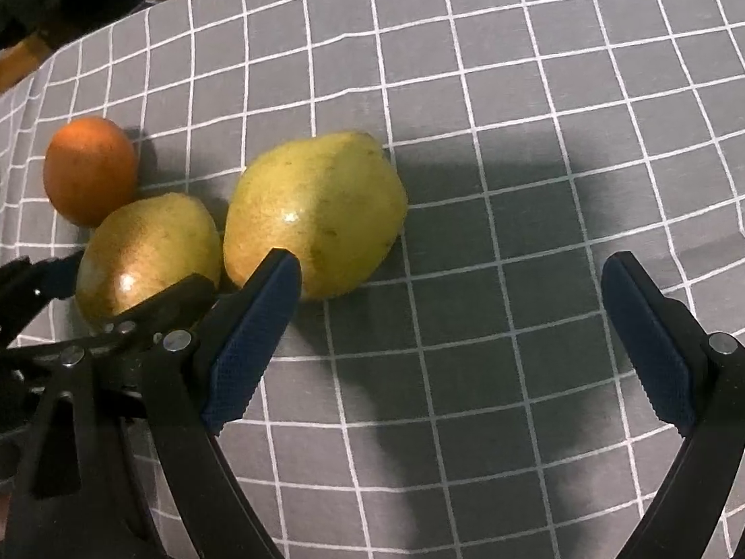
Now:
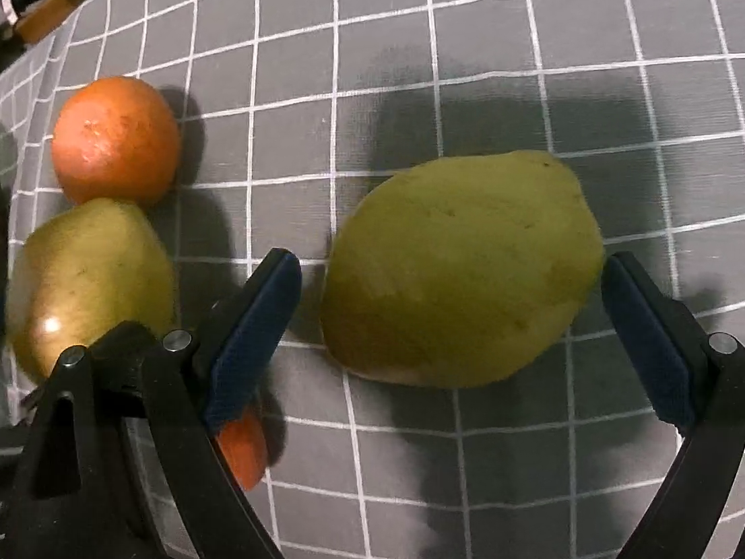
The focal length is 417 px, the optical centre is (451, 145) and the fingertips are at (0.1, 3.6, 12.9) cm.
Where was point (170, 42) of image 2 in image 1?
[129, 82]
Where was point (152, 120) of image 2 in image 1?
[117, 142]
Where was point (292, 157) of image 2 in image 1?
[214, 160]
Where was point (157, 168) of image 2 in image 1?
[122, 171]
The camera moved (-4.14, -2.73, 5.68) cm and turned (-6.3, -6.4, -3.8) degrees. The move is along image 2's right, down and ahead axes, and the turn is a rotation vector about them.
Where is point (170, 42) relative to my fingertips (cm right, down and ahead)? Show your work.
In image 1: (129, 82)
Lens distortion: too large to triangulate
Depth by eye ≈ 17.8 cm
Right of the camera ≈ -14.8 cm
Down from the camera ≈ -5.5 cm
Offset = (right, down, depth) - fingertips = (-14.8, -5.5, 17.8) - (0.1, 3.6, 12.9) = (-14.9, -9.1, 4.9) cm
Between the fingers? no
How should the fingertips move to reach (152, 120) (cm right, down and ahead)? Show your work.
In image 1: (117, 142)
Lens distortion: too large to triangulate
Depth by eye ≈ 13.3 cm
Right of the camera ≈ -11.8 cm
Down from the camera ≈ -1.0 cm
Offset = (right, down, depth) - fingertips = (-11.8, -1.0, 13.3) - (0.1, 3.6, 12.9) = (-11.9, -4.6, 0.4) cm
Between the fingers? no
